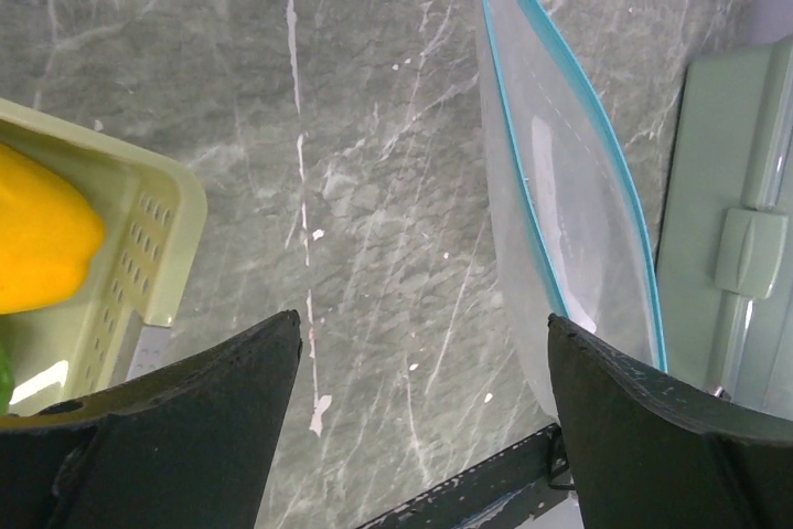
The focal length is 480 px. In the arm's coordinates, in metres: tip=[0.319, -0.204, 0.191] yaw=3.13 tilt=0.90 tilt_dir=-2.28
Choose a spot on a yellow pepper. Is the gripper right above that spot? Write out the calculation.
Yellow pepper: at (38, 223)
Spot straight below the gripper: (243, 239)
Offset right in the picture ≈ -0.091 m
Offset up in the picture ≈ 0.024 m
Picture right, in the arm's axes = (cos(yaw), sin(yaw)) = (cos(3.13), sin(3.13)) = (-1.000, 0.012)
Picture up, in the arm's axes = (-sin(yaw), cos(yaw)) = (-0.012, -1.000)
Move = offset right · picture right + offset up · picture up = -0.091 · (-1.000, 0.012) + 0.024 · (-0.012, -1.000) = (0.091, -0.025) m
Target = tip + move = (0.319, -0.204) + (0.091, -0.025) = (0.410, -0.229) m
Length of the move = √(0.091² + (-0.025)²) = 0.094 m
Lined up (within 0.02 m)? 0.094 ≥ 0.02, so no
